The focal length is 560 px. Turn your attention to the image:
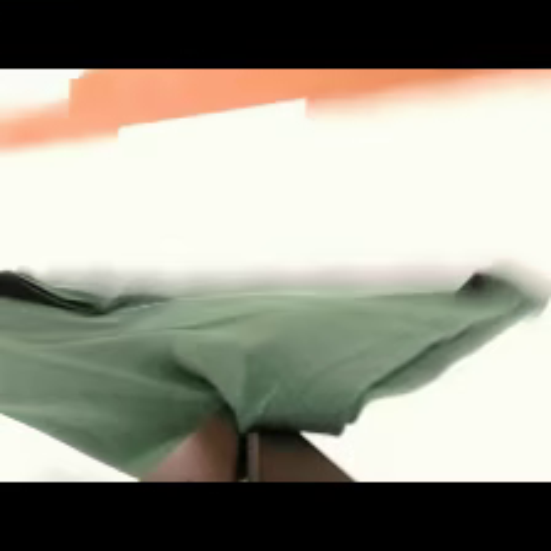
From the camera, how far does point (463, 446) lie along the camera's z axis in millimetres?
450

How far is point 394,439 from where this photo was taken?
18.67 inches

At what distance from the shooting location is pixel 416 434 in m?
0.467

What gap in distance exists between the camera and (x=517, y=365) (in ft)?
1.450

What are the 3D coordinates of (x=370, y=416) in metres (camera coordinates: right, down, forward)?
(0.114, 0.096, 0.489)

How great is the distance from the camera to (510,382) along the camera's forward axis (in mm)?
442

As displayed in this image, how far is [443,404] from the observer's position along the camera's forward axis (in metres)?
0.462

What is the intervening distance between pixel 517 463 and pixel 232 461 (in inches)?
14.37

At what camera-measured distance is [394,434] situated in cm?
47.5

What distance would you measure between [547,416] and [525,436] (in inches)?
0.86

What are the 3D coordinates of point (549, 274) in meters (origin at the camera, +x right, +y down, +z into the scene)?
(0.240, -0.025, 0.437)

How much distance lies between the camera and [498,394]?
44.5cm

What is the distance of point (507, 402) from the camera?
17.36 inches

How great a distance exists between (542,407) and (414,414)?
0.094 meters

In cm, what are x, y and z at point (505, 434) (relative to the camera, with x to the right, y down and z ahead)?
(20.6, 9.9, 43.9)

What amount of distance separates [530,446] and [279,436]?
350 mm

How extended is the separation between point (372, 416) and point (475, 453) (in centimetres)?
8.5
